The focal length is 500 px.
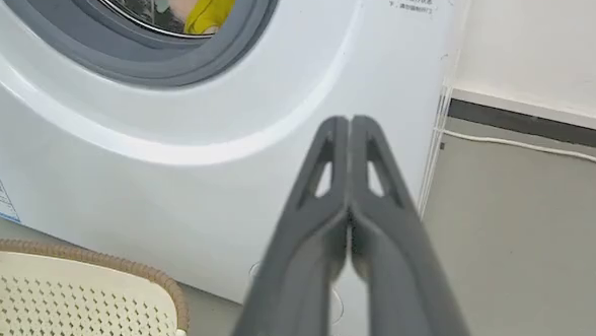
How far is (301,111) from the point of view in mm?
423

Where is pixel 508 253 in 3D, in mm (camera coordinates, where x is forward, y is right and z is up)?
(733, 310, -125)

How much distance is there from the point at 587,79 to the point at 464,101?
216 millimetres

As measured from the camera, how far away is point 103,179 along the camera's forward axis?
23.20 inches

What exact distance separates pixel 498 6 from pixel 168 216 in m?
0.622

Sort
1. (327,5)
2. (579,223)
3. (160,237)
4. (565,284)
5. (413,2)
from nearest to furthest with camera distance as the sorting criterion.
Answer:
(413,2), (327,5), (160,237), (565,284), (579,223)

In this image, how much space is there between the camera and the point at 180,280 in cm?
66.9

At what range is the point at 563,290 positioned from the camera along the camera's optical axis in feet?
2.249

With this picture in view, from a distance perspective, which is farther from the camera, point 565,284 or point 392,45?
point 565,284

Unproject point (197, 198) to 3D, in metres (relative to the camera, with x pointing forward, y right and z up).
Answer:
(0.542, -0.105, -0.030)

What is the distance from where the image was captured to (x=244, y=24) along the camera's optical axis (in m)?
0.402

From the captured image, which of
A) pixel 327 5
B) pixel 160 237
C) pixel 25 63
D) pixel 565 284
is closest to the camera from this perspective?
pixel 327 5

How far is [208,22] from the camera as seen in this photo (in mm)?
619

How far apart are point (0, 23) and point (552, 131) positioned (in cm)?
86.8

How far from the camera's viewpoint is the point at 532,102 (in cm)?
88.0

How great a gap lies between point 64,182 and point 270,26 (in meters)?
0.370

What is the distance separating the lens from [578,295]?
678 millimetres

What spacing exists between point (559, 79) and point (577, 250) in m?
0.300

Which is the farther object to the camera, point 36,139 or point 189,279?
point 189,279

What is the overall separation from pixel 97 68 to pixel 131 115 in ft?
0.188

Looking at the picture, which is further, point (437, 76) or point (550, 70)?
point (550, 70)

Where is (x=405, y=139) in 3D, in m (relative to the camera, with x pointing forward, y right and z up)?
(0.389, 0.085, 0.023)

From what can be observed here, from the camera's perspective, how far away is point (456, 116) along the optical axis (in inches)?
37.45
